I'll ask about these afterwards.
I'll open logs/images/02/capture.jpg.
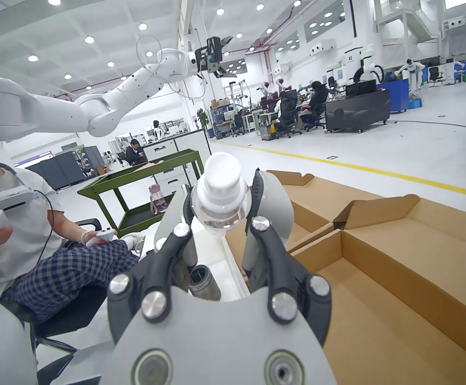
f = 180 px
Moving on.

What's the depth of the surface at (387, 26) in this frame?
about 13 ft
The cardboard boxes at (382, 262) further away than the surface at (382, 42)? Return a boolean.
false
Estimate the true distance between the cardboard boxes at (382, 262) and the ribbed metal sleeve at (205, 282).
about 1 ft
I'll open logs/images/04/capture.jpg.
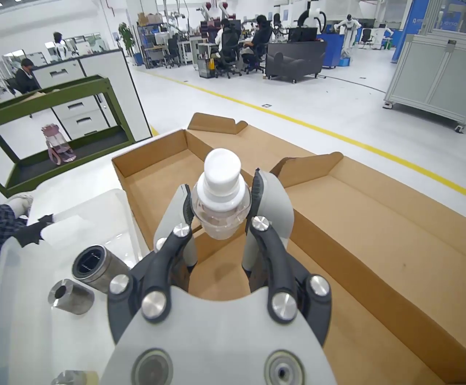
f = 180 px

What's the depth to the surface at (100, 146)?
about 3 ft
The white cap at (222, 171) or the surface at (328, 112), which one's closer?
the white cap at (222, 171)
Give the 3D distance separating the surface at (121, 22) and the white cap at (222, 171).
about 24 ft
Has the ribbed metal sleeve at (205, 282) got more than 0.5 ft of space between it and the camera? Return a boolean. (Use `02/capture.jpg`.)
true
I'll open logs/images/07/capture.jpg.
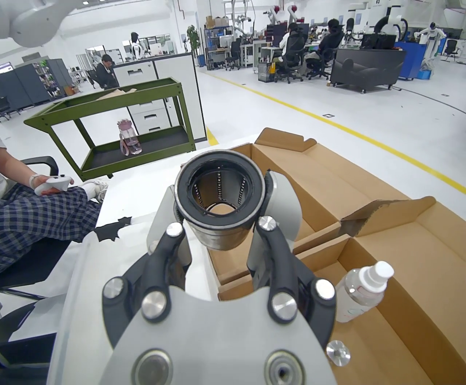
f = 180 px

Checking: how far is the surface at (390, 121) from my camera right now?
about 6 ft
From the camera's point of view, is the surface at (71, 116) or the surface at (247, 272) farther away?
the surface at (71, 116)
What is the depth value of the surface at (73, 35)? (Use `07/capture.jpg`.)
about 15 ft
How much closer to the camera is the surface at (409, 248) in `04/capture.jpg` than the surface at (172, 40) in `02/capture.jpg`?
16 ft
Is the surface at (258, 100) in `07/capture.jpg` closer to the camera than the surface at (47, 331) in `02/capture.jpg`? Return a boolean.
false
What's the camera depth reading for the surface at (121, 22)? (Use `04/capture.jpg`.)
about 15 ft
